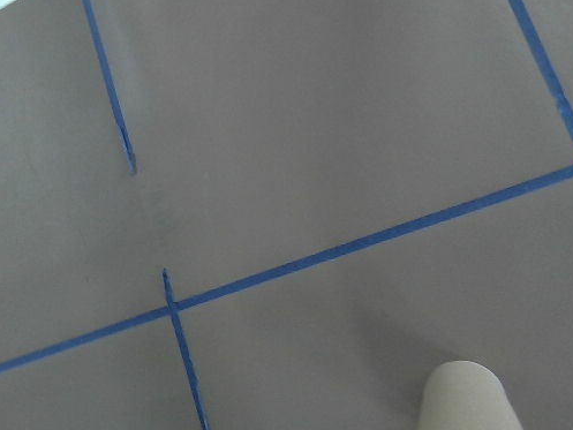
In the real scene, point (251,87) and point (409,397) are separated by 0.302 m, point to point.
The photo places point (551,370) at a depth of 0.410 m.
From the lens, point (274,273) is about 0.477 m away.
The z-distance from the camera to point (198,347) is 0.487 m.
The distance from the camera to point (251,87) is 0.500 m.
